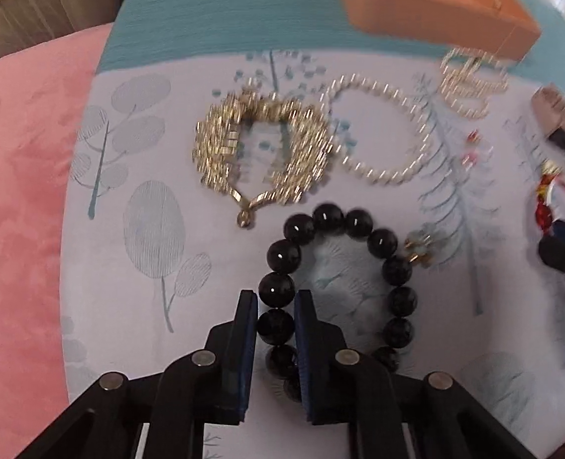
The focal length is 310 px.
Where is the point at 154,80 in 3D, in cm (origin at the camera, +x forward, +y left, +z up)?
(17.8, 8.7, 10.1)

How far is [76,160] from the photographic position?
163mm

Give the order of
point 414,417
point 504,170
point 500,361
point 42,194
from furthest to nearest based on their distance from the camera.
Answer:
point 42,194
point 504,170
point 500,361
point 414,417

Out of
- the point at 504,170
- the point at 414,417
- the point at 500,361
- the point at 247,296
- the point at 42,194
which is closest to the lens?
the point at 414,417

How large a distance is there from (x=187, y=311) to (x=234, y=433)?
0.068 meters

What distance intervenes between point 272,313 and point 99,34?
51.4 cm

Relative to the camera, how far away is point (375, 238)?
0.139 m

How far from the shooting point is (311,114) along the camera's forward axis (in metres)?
0.162

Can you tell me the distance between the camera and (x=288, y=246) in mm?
130

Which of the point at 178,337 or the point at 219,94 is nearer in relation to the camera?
the point at 178,337

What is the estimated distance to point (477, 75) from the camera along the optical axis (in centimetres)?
18.6

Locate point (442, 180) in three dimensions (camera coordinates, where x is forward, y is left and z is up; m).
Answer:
(0.163, -0.095, 0.028)

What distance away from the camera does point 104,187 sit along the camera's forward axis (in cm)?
15.8

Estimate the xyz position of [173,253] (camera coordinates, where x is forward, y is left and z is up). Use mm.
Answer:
(150, 56, -12)

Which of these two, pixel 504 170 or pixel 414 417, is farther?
pixel 504 170

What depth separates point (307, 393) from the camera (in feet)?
0.230

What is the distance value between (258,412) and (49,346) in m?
0.275

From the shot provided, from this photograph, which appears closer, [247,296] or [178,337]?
[247,296]

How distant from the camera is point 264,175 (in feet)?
0.528

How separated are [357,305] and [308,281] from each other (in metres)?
0.027

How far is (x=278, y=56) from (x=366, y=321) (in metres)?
0.173

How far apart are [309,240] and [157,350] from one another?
95 mm

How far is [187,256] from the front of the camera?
0.150 meters
